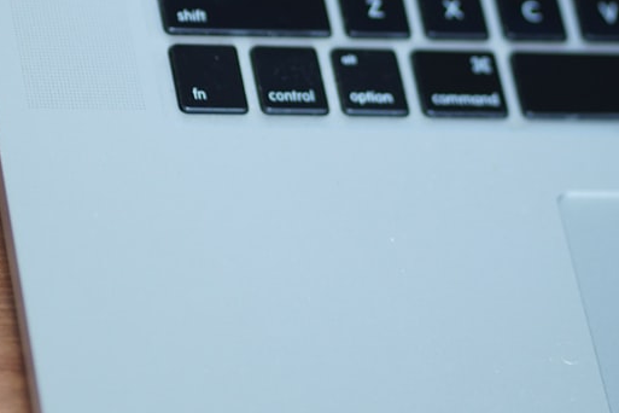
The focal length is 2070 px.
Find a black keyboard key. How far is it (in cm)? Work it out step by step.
Location: (241, 6)
Opposite edges: (159, 3), (326, 11)
Apparent size = √((326 − 159)² + (11 − 3)²) = 167 px
Real size ≈ 4.2 cm
Distance = focal length × real size ÷ apparent size = 2070 × 4.2 ÷ 167 = 52.1 cm
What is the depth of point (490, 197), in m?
0.512
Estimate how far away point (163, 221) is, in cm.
48.7
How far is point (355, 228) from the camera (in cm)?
49.8
